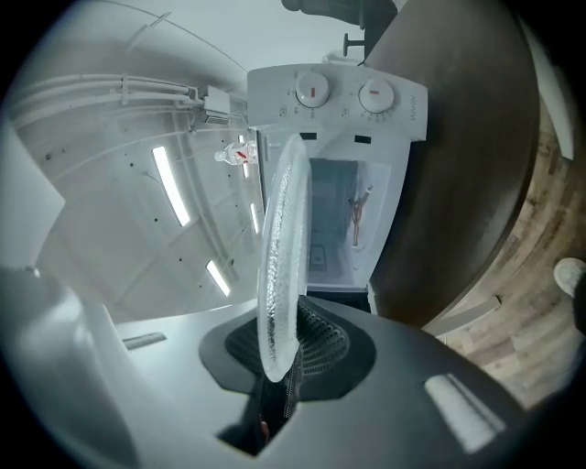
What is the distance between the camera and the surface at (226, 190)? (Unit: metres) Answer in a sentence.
The camera sees the surface at (226, 190) at a depth of 4.05 m.
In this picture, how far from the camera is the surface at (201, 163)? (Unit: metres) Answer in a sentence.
The distance between the camera and the surface at (201, 163) comes out to 2.84 m.
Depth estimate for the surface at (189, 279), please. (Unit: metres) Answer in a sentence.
The camera sees the surface at (189, 279) at a depth of 2.84 m.
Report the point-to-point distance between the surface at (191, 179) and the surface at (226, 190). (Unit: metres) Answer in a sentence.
The straight-line distance between the surface at (191, 179) and the surface at (226, 190) is 1.42 m.
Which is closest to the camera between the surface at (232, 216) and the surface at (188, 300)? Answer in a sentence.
The nearer to the camera, of the surface at (232, 216) and the surface at (188, 300), is the surface at (188, 300).
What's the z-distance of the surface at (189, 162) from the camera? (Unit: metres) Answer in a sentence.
From the look of it, the surface at (189, 162) is 2.43 m from the camera.
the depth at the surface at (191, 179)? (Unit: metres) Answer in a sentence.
The photo places the surface at (191, 179) at a depth of 2.64 m.
